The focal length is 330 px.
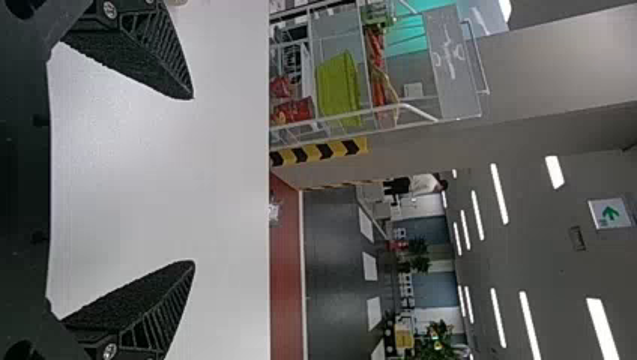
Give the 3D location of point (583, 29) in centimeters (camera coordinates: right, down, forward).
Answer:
(168.4, -96.9, 209.4)

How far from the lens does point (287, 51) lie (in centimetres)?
258.0

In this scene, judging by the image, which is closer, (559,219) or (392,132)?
(392,132)

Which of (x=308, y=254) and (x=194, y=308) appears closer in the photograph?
(x=194, y=308)

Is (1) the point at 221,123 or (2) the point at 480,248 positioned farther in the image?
(2) the point at 480,248

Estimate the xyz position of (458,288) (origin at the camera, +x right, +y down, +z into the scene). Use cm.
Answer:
(375.6, 305.8, 899.7)

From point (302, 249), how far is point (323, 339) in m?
1.034

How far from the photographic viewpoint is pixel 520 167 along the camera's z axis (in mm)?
4914

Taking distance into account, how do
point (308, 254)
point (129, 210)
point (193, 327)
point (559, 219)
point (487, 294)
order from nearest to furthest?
point (129, 210)
point (193, 327)
point (308, 254)
point (559, 219)
point (487, 294)

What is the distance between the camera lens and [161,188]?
0.313 meters

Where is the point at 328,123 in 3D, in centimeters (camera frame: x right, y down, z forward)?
(2.5, -28.9, 171.9)

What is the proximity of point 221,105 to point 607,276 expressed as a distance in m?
3.902

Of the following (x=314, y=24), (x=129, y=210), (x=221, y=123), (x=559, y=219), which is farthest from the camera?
(x=559, y=219)

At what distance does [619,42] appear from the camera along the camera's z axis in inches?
78.81

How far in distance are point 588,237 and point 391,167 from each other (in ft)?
7.480

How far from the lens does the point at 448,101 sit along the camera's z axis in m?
1.719

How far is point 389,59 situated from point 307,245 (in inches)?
75.42

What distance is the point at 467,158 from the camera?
2.592 metres

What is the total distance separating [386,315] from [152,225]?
9356 millimetres

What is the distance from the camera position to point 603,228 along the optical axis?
8.329 ft

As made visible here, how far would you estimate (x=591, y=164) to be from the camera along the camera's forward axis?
301.3cm

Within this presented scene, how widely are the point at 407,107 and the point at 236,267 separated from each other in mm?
1307

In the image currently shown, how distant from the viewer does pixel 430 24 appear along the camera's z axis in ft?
6.102
